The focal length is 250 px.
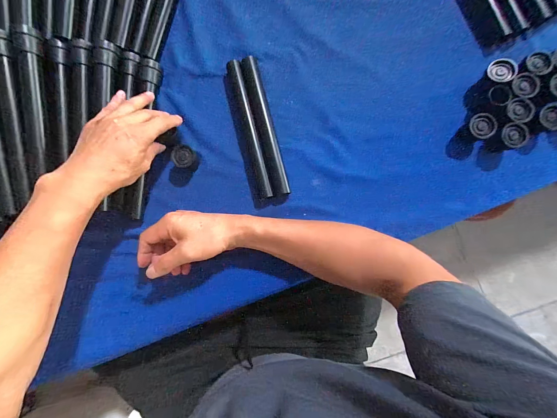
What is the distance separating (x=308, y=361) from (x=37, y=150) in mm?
475

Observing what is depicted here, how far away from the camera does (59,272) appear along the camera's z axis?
26.6cm

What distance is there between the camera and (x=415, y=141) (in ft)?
1.337

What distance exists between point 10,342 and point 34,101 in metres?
0.310

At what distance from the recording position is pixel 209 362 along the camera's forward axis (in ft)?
1.548

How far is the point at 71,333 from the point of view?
1.244 ft

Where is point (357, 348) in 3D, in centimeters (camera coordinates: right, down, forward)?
(15.3, 26.8, 48.1)

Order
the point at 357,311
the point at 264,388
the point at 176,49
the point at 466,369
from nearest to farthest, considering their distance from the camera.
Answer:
the point at 466,369 → the point at 264,388 → the point at 176,49 → the point at 357,311

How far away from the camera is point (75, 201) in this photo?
269mm

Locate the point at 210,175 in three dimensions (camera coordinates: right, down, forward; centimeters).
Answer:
(-11.0, -5.5, 40.7)

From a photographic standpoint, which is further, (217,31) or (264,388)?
(217,31)

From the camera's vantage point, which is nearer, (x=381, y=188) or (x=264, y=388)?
(x=264, y=388)

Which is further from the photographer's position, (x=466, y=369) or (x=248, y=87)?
(x=248, y=87)

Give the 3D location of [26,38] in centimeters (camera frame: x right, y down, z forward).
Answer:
(-33.9, -22.9, 33.7)

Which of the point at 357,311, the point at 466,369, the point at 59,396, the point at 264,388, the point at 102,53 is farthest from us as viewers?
the point at 59,396

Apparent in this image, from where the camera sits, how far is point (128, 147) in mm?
304

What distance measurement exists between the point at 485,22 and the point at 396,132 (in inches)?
7.38

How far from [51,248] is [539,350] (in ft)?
1.456

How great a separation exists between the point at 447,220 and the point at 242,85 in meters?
0.361

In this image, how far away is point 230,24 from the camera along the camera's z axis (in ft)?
1.358

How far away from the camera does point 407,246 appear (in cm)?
32.1

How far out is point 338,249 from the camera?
1.059 feet

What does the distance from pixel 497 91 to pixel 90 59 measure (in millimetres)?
578
